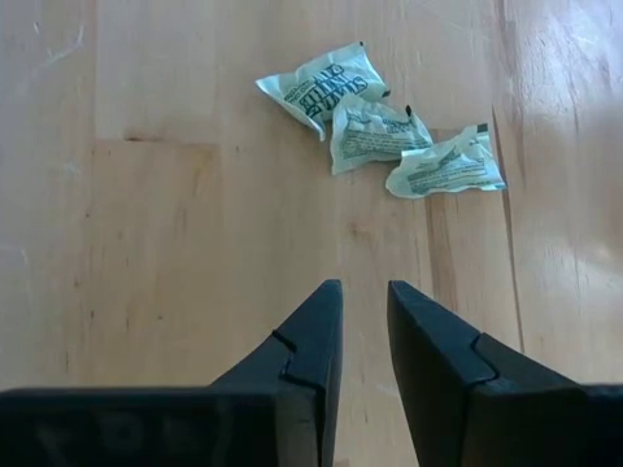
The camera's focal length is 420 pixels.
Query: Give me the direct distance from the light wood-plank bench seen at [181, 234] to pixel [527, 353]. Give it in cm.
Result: 16.0 cm.
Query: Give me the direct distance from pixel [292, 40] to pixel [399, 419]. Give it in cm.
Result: 16.3 cm.
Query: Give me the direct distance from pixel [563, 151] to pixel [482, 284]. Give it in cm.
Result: 9.1 cm.
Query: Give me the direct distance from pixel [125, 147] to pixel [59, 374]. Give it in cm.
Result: 7.9 cm.
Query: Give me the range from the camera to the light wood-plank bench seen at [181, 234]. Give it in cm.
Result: 15.6 cm.
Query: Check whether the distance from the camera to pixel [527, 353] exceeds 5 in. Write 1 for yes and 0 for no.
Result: 1
